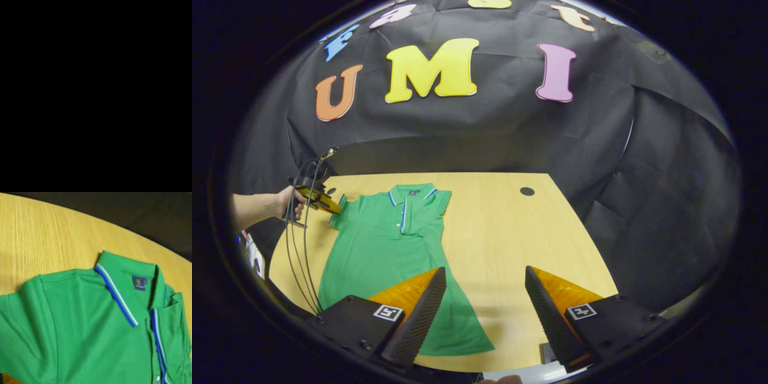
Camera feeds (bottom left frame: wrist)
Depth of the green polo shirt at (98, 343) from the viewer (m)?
0.214

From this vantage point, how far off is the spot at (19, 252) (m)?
0.211

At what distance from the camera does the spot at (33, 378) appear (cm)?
14.9

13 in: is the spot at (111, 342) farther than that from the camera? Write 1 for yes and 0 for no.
0

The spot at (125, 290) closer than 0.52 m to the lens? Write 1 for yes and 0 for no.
1

